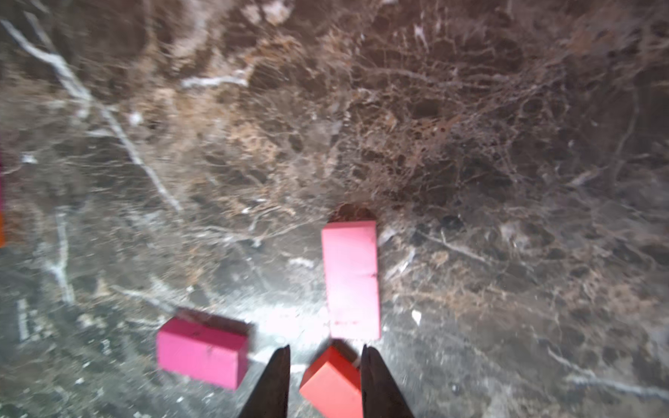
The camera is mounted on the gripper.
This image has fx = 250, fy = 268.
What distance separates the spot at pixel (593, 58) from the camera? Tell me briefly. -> I'd estimate 12.0 centimeters.
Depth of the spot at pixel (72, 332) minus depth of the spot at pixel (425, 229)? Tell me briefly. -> The spot at pixel (72, 332) is farther by 5.6 centimeters.
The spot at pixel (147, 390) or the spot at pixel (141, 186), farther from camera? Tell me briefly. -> My answer is the spot at pixel (147, 390).
